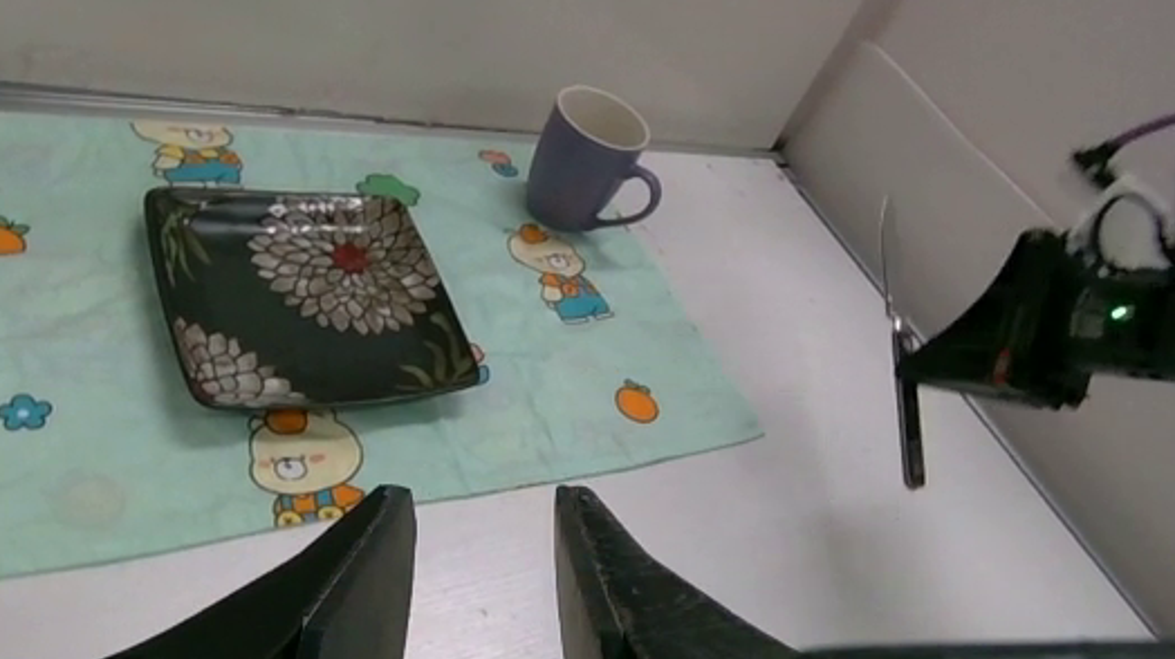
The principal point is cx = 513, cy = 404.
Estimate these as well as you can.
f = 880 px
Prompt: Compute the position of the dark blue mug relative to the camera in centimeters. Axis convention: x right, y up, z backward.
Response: [6.3, 20.8, -68.9]

